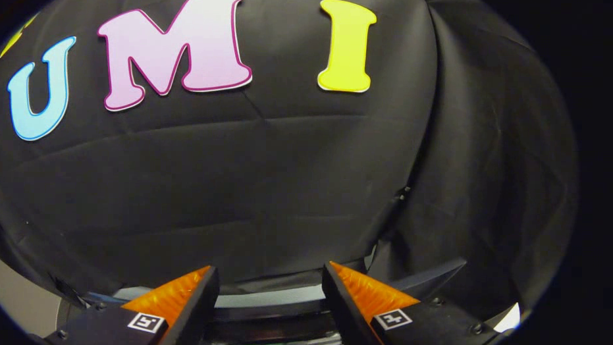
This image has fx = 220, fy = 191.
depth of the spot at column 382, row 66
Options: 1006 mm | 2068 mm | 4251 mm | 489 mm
489 mm
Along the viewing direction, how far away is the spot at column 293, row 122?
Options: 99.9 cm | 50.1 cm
50.1 cm
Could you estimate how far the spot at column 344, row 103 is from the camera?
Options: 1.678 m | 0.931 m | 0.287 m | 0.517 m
0.517 m
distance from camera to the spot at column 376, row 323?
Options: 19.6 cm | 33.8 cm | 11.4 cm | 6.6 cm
6.6 cm
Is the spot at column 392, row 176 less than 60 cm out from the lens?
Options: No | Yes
No
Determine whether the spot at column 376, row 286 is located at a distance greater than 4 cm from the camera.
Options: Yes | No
Yes
